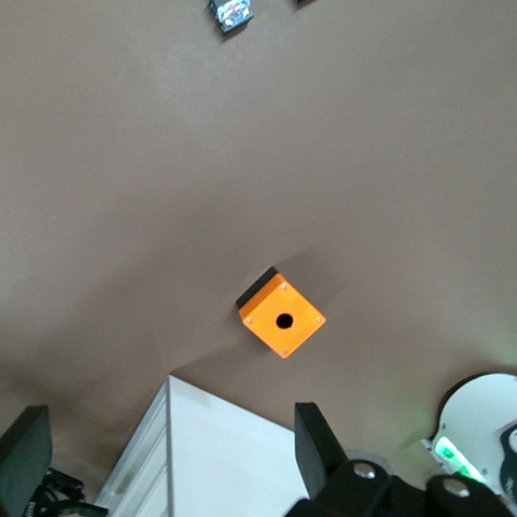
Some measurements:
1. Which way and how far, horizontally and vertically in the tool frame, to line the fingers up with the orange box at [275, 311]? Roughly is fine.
Right 10 centimeters / down 4 centimeters.
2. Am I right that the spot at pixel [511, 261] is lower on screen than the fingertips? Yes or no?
No.
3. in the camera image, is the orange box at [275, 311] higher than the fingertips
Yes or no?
Yes.
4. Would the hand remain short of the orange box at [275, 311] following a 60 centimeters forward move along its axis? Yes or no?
No.
